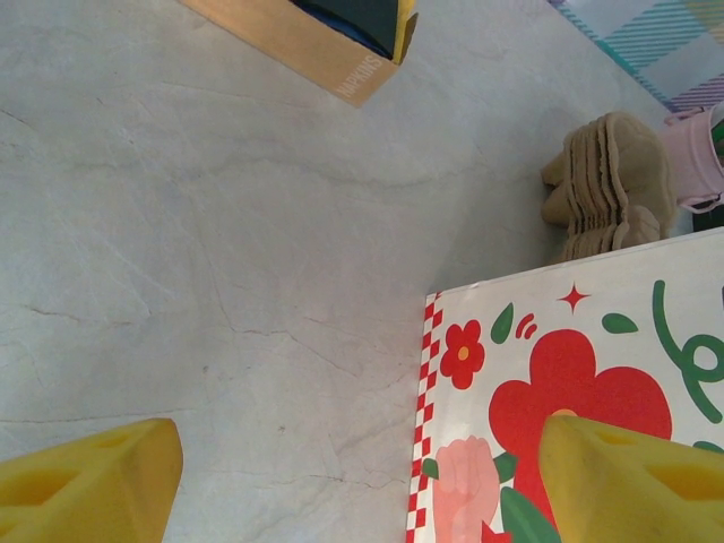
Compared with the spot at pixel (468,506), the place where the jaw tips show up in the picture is higher.
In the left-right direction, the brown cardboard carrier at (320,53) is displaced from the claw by 2.4 centimetres left.
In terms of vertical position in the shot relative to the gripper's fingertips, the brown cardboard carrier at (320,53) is further up.
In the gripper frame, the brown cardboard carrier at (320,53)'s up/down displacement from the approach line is 7.5 centimetres up.
